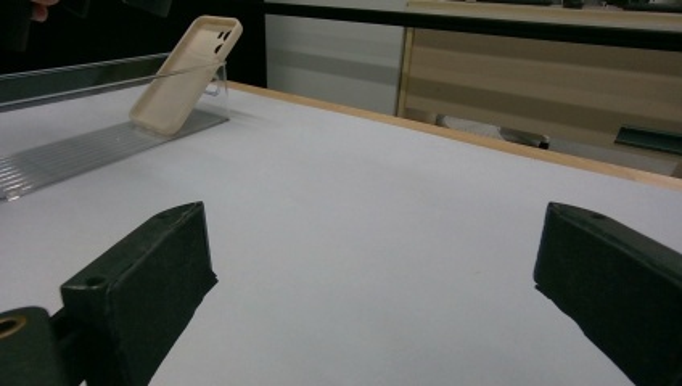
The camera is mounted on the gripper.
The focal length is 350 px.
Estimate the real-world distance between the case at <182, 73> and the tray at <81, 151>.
13.0 cm
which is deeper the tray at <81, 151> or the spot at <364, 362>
the tray at <81, 151>
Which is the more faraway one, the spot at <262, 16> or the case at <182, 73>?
the spot at <262, 16>
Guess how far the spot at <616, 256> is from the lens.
7.2 cm
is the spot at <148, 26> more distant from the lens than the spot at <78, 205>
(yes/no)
yes
